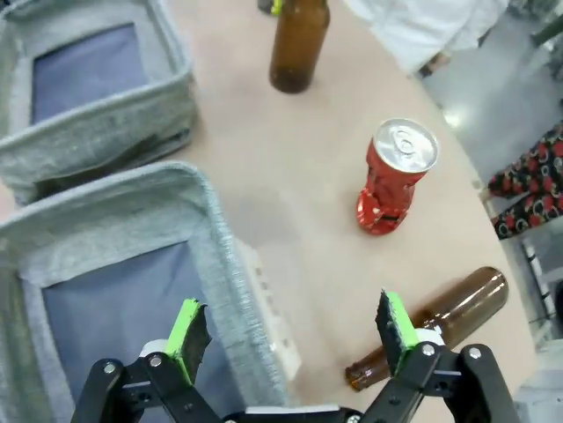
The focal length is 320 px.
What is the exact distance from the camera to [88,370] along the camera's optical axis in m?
0.230

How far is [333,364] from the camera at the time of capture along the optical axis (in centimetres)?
27.1

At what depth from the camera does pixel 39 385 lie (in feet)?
0.673

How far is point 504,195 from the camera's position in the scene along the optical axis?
3.638 ft

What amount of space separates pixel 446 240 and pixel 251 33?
14.76 inches

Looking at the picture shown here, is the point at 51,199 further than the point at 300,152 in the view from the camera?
No

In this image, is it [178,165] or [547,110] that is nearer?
[178,165]

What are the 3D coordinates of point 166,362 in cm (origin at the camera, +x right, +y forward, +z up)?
(-3.7, 9.0, -4.6)

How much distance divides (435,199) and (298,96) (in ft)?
0.676

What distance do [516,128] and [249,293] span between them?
2.293 metres

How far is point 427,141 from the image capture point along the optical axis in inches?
8.86

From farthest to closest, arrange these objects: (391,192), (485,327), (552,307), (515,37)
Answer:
(515,37), (552,307), (485,327), (391,192)

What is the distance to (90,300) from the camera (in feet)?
0.826

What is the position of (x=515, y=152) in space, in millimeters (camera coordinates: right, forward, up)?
(1462, 1604, 419)

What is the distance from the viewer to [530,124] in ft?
5.753

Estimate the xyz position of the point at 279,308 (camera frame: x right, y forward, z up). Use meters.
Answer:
(-0.003, 0.282, -0.082)

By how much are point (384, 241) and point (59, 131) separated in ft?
1.055

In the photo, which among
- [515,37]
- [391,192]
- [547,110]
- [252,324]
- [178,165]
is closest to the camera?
[252,324]

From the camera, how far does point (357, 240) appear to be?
1.040 feet

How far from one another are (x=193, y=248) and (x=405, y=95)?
1.127 feet

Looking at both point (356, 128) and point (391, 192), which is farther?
point (356, 128)

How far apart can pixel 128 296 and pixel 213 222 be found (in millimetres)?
114

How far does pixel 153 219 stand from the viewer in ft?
0.907
